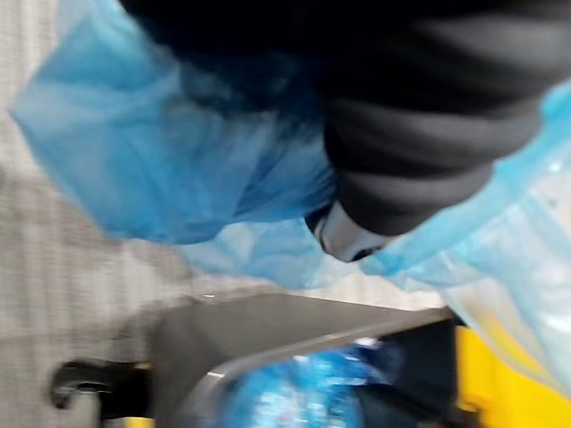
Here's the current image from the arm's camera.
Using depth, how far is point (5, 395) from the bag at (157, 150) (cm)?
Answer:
I get 55.4 centimetres.
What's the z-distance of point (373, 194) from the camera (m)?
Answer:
It's 0.066 metres away.
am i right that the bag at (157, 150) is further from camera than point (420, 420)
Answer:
no
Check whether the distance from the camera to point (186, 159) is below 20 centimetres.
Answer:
yes
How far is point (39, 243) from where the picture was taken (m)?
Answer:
About 0.447 metres from the camera.
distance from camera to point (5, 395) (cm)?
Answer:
40.5 centimetres, roughly.
